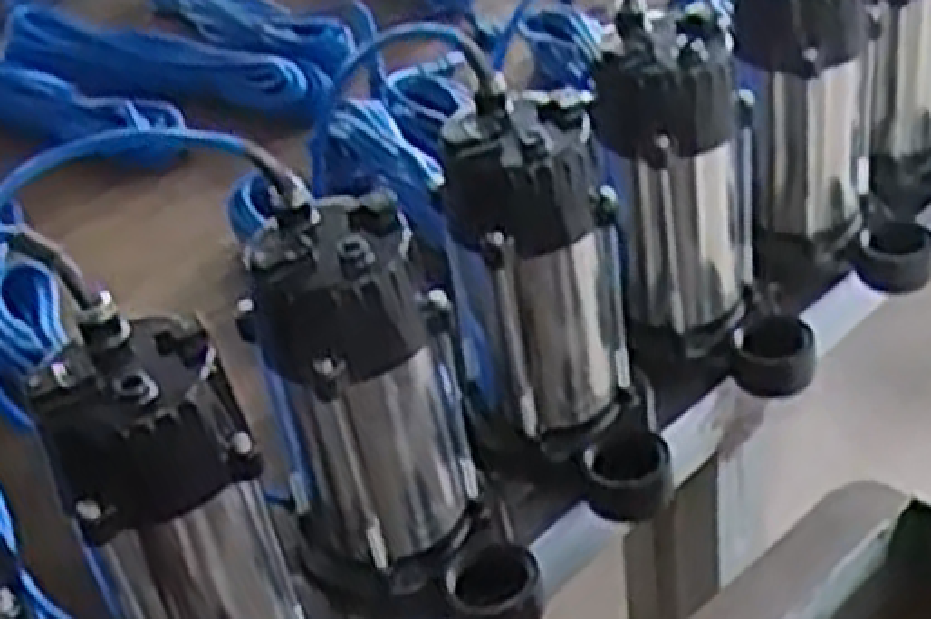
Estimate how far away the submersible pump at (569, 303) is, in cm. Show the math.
Edge pixels: (497, 82), (591, 507)
Real size: about 26.2 cm
Size in the image = sqrt((591 - 497)^2 + (507 - 82)^2) = 435 px
Focal length: about 1400 px
Depth = focal length * real size / size in the image = 1400 * 26.2 / 435 = 84.3 cm
